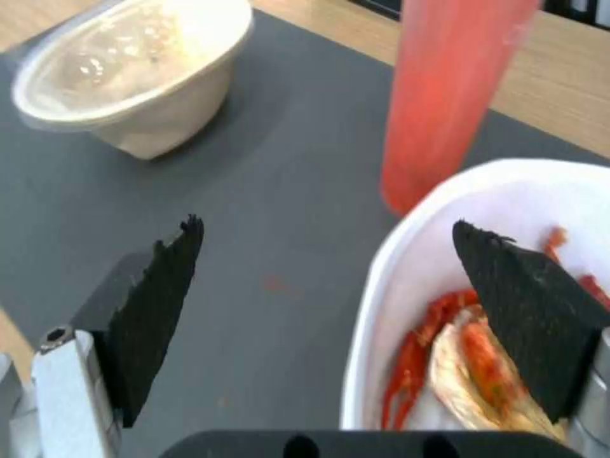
How far apart, point to point, are the spot at column 135, row 79 and the white bowl @ column 445, row 210?
(A) 31.7 cm
(B) 8.4 cm
(C) 20.4 cm
(D) 13.1 cm
-> A
Depth estimate for the white bowl @ column 445, row 210, please.
(A) 16.0 cm
(B) 32.4 cm
-> A
I need to know: is the spot at column 439, row 155 over 15 cm from the camera?
(A) Yes
(B) No
-> A
What's the camera depth reading for the spot at column 314, row 167?
(A) 18.8 cm
(B) 29.7 cm
-> B
So how far away from us is the spot at column 135, row 79 in this picture?
(A) 58.8 cm
(B) 32.1 cm
(C) 107.8 cm
(D) 17.5 cm
-> B
distance camera the spot at column 401, row 247
(A) 7.4 cm
(B) 14.5 cm
-> B
is the spot at column 413, row 248 closer than 40 cm to the camera
(A) Yes
(B) No
-> A
